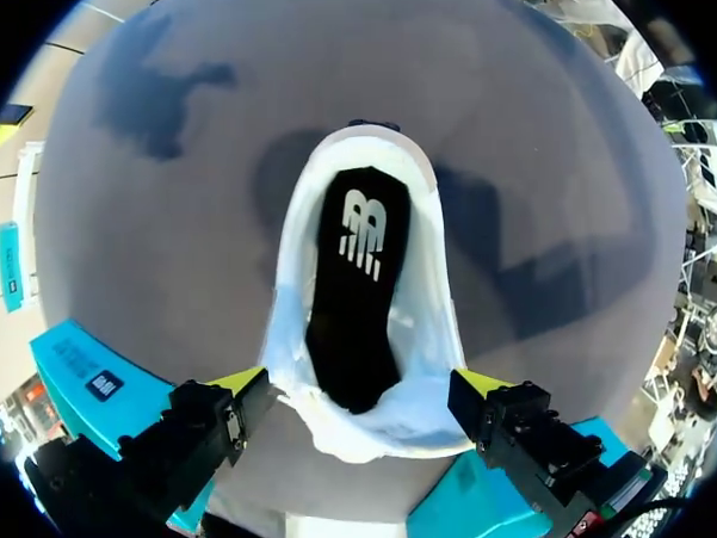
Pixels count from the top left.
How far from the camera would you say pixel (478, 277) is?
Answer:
Somewhere near 215mm.
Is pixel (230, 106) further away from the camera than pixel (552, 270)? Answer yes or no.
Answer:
No
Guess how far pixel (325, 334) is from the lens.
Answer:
I'd estimate 185mm.
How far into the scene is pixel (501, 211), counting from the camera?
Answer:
About 202mm from the camera.
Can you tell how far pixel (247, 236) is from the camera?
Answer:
Around 211mm.
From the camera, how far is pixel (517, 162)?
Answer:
Around 192mm.
